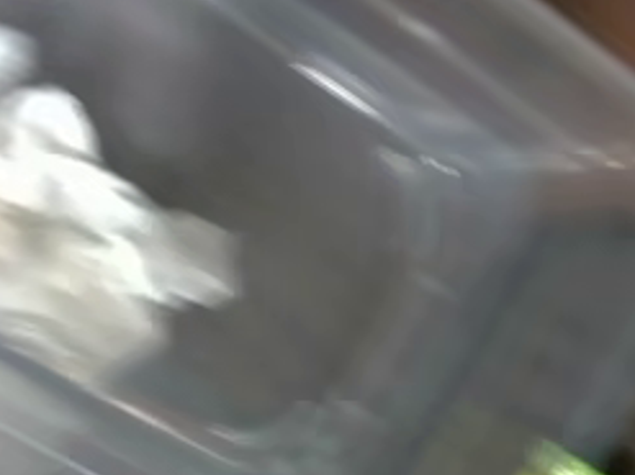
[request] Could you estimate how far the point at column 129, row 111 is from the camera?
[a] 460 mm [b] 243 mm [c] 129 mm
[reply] b
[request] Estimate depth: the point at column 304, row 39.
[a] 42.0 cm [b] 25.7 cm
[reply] b
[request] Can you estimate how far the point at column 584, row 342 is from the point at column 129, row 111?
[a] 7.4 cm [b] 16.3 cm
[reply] b
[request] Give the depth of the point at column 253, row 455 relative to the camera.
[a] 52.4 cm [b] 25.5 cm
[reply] b
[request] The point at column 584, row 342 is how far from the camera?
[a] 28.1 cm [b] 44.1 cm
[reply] a
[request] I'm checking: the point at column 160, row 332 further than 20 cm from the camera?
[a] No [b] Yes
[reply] b
